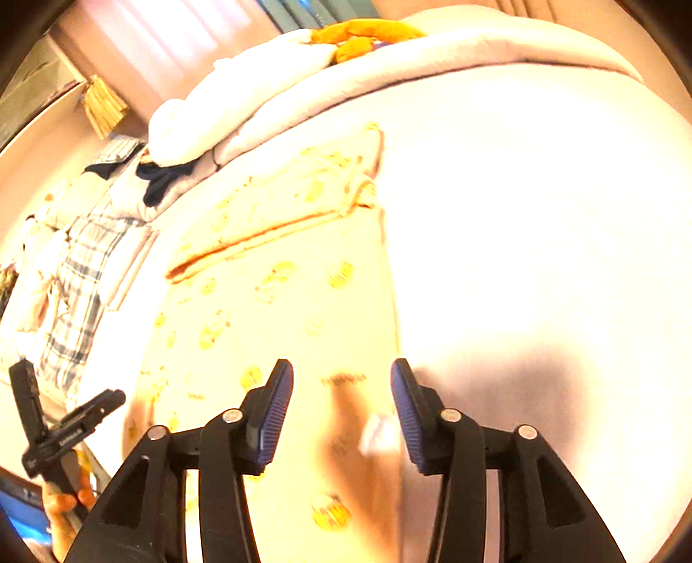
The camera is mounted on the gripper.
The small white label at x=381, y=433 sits 0.10 m from the camera.
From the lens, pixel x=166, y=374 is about 0.19 m away.
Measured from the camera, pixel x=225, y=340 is 0.17 m away.
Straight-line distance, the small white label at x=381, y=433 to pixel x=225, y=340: 0.13 m.
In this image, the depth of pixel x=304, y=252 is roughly 0.18 m.
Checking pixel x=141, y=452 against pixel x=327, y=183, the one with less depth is pixel x=141, y=452.
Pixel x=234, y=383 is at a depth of 0.15 m.
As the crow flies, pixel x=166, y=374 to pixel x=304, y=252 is 0.16 m.
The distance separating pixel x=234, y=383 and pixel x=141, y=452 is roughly 0.10 m.
